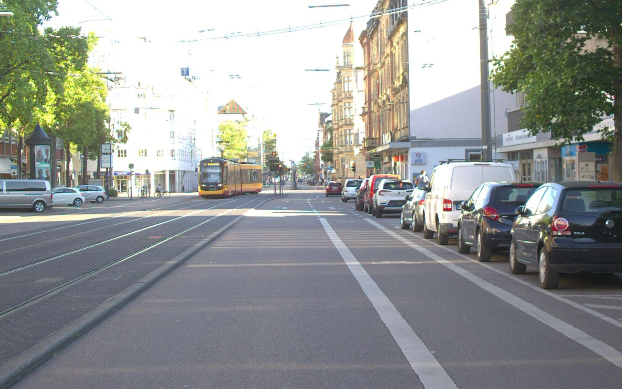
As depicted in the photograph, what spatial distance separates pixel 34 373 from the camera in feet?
29.1

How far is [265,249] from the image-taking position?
2434cm

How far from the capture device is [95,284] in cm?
1653

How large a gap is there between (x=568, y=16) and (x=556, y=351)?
19852 millimetres

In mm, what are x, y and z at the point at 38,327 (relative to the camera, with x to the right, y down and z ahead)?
(-2834, 1428, 11629)

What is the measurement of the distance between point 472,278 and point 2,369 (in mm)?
9647

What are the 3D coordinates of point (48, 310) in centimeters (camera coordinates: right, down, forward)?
(-314, 143, 1337)

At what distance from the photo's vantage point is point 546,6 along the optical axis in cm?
2980

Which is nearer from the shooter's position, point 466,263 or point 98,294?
point 98,294

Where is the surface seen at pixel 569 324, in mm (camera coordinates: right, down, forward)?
(2813, 1437, 12008)

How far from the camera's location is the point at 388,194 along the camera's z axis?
4462 centimetres

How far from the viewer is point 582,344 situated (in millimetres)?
10554

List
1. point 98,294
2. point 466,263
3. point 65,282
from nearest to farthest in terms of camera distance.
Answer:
point 98,294 < point 65,282 < point 466,263

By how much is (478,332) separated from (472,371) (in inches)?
91.6

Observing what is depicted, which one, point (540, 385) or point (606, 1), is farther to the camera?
point (606, 1)

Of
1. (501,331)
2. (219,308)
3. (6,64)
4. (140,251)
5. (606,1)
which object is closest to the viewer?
(501,331)

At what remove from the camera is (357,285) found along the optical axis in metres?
16.3

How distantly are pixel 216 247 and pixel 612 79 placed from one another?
13.1 metres

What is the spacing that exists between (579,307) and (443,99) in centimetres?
6262

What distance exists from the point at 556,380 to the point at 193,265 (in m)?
12.0

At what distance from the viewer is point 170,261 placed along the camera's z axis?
2000cm

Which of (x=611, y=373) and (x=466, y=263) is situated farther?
(x=466, y=263)

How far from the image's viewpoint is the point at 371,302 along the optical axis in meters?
14.1
